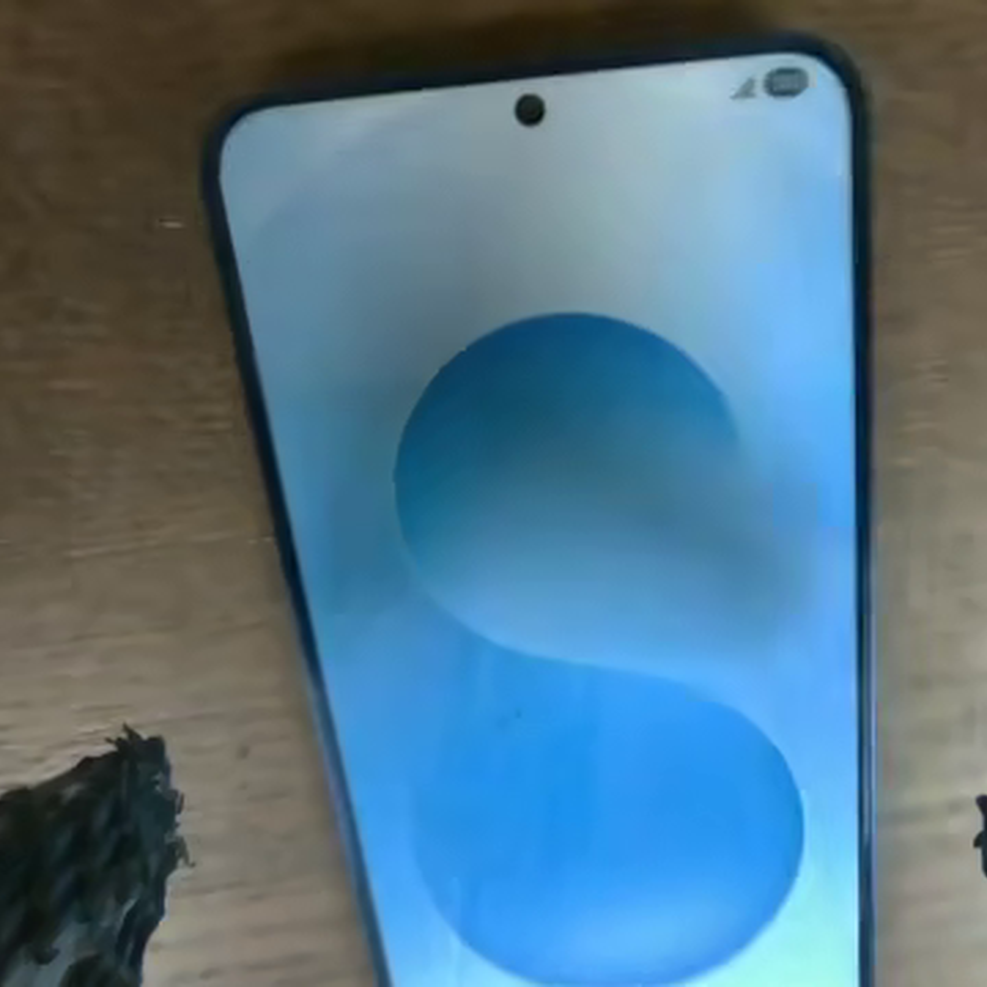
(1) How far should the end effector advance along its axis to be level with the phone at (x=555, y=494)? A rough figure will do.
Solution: roughly 3 centimetres
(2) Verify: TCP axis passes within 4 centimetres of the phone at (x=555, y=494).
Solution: yes
